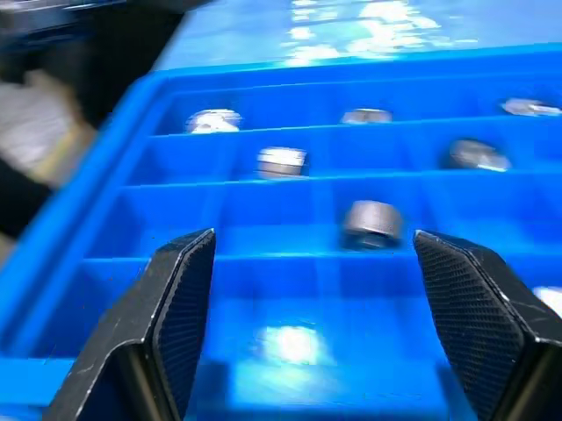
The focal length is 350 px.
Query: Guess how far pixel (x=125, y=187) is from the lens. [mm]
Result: Around 163mm.
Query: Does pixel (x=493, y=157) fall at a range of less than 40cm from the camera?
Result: yes
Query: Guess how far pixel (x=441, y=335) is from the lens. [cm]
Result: Pixel (x=441, y=335) sits about 8.5cm away.
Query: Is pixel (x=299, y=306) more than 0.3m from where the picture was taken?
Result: no
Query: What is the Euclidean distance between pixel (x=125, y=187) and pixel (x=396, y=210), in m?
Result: Looks like 0.126m.
